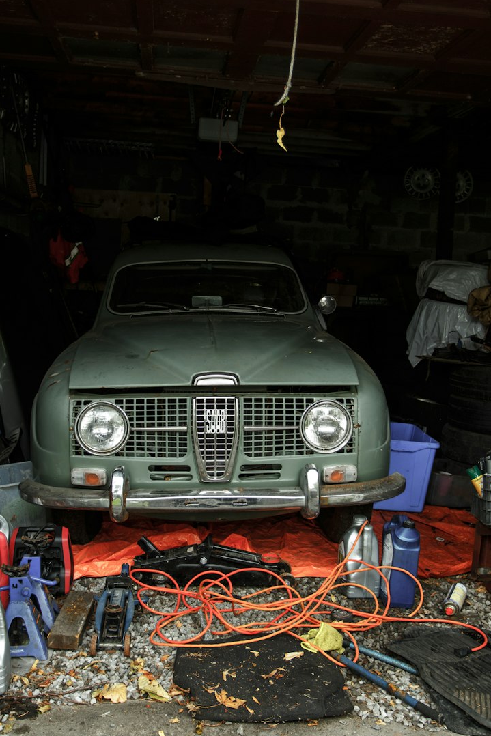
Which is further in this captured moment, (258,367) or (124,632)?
(258,367)

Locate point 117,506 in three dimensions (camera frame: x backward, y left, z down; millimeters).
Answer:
(-3056, 602, 653)

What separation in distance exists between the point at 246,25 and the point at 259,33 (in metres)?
0.17

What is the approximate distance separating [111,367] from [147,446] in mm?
451

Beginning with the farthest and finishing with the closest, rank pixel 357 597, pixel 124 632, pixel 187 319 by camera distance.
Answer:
pixel 187 319 → pixel 357 597 → pixel 124 632

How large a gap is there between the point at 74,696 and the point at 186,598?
85cm

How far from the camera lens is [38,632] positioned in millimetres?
2644

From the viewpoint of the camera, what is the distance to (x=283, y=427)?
329 cm

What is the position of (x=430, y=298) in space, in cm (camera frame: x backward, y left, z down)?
(-639, -178, -67)

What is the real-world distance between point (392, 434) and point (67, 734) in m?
3.25

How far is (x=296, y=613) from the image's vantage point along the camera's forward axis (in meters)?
3.14

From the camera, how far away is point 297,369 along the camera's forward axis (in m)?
3.37

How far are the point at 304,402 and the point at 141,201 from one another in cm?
611

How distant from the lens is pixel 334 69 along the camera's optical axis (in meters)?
5.19

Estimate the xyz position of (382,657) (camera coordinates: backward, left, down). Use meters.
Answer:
(-2.73, -0.55, 1.18)

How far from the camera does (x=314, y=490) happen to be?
3.18m

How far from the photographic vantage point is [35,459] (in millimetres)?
3336

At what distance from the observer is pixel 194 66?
5278mm

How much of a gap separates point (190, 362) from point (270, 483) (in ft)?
2.38

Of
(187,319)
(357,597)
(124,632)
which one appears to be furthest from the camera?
(187,319)

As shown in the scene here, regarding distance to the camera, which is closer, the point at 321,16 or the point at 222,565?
the point at 222,565

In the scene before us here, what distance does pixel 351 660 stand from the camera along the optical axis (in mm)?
2732

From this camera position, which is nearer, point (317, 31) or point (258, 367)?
point (258, 367)
